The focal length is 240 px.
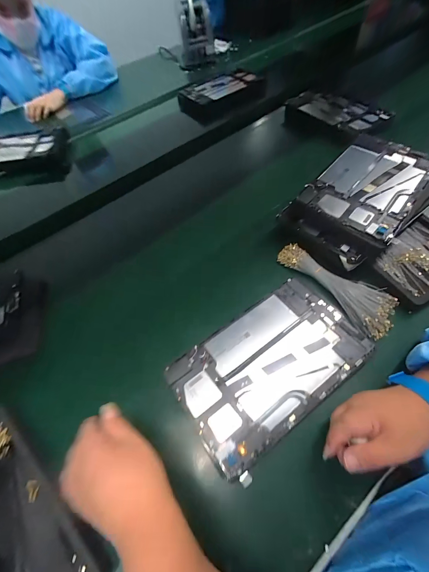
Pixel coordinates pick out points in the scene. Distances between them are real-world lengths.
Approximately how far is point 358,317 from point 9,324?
21.75 inches

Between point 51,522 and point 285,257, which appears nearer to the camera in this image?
point 51,522

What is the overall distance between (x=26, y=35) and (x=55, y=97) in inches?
7.76

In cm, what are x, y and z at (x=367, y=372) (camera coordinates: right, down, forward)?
(22.0, 12.7, 32.8)

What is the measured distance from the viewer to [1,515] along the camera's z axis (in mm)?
245

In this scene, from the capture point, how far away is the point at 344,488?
0.809 ft

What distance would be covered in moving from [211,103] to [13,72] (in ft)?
2.505

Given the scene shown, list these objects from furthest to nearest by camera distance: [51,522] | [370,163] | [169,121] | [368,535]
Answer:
[169,121] > [370,163] > [51,522] > [368,535]

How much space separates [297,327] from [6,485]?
401mm

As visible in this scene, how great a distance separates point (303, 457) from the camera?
27.5cm

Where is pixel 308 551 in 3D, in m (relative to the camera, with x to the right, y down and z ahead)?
(0.095, 0.270, 0.216)

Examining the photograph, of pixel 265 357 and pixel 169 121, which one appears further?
pixel 169 121

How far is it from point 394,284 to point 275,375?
23.9cm

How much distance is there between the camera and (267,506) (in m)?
0.249

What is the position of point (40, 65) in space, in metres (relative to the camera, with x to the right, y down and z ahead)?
(-0.623, -0.776, 0.955)

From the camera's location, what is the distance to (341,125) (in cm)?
61.4

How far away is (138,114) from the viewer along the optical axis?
2.826 feet

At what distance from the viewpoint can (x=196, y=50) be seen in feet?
3.080

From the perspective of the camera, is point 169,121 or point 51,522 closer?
point 51,522

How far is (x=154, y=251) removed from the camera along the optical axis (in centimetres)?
46.7

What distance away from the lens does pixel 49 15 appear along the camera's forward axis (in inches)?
35.93

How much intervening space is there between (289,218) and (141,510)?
0.421 m

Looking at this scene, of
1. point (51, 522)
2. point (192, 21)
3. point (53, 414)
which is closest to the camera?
point (51, 522)
